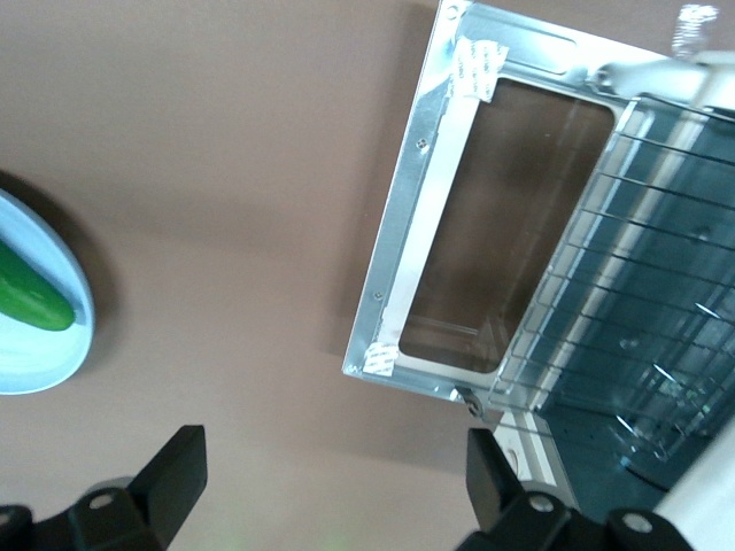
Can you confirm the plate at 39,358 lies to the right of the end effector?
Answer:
nope
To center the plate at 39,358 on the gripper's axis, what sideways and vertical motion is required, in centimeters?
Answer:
Move 30.9 cm left and 5.9 cm down.
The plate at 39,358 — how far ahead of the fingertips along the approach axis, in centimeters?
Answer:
About 25.5 cm along the axis.
